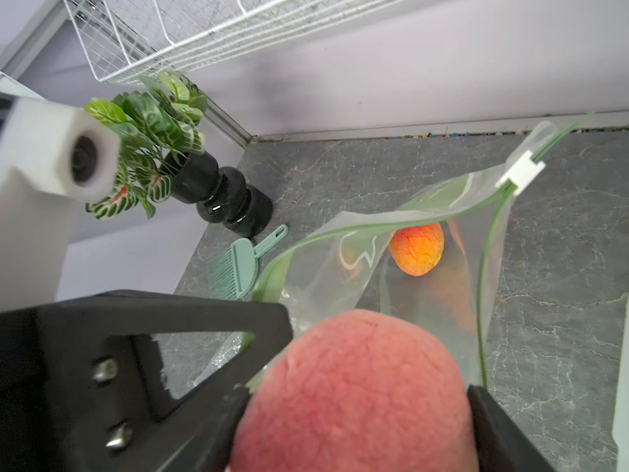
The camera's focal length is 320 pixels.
In terms of distance to the camera, between the orange-red fruit near (417,249) and the pink peach near (351,442) the larger belongs to the orange-red fruit.
Of the spot at pixel (3,97) and the spot at pixel (276,244), the shallower in depth is the spot at pixel (3,97).
Out of the spot at pixel (68,135) and the spot at pixel (508,77), closest to the camera is the spot at pixel (68,135).
